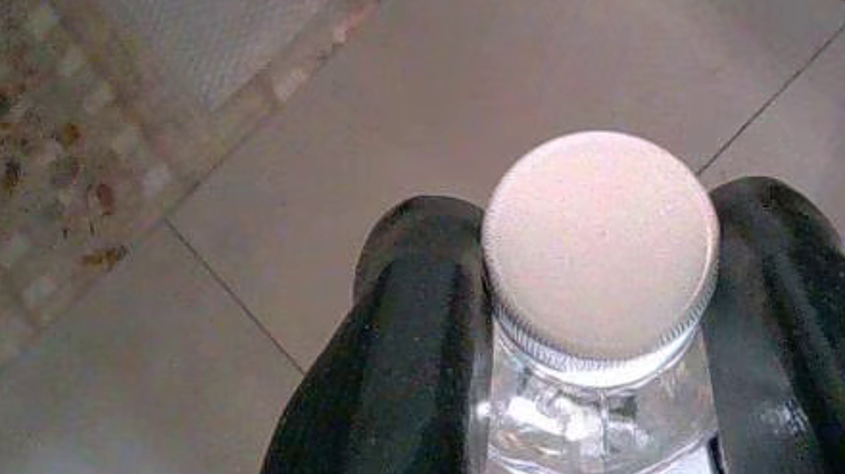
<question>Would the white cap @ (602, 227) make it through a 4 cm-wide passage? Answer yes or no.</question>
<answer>Yes.</answer>
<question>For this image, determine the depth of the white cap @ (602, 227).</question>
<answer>Its depth is about 87 mm.</answer>
